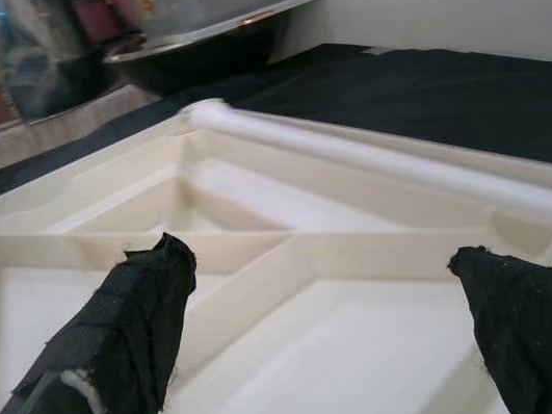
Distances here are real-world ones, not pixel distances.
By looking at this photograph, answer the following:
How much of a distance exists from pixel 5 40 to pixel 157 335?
104.2cm

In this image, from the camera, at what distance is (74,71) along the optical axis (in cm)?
96.8

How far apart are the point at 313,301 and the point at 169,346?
0.147 meters

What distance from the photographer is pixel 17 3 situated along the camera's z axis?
0.891m

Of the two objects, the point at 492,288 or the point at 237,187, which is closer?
the point at 492,288

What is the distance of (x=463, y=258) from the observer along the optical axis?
98 millimetres

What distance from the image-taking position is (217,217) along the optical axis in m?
0.349

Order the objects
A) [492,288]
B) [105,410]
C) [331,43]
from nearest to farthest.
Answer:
[105,410] < [492,288] < [331,43]

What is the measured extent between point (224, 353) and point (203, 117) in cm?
32.7

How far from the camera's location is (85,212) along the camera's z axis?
40.2cm

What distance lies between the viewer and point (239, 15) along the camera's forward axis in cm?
71.3

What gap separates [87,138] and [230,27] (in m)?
0.288

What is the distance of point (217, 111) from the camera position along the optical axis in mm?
477

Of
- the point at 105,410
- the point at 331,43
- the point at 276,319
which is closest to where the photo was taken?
the point at 105,410

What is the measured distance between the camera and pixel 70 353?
0.203 feet

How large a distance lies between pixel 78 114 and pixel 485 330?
1.031 m

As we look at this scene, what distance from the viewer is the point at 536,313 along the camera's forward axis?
70 millimetres

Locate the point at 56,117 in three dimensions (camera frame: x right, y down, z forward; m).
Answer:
(-0.480, -0.197, 0.954)

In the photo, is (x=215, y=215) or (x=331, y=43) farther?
(x=331, y=43)

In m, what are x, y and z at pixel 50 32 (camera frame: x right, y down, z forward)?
(-0.483, -0.374, 0.935)

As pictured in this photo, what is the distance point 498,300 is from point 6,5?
1080mm

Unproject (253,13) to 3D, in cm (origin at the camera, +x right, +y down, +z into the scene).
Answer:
(-3.8, -32.2, 70.7)

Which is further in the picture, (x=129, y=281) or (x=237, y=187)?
(x=237, y=187)
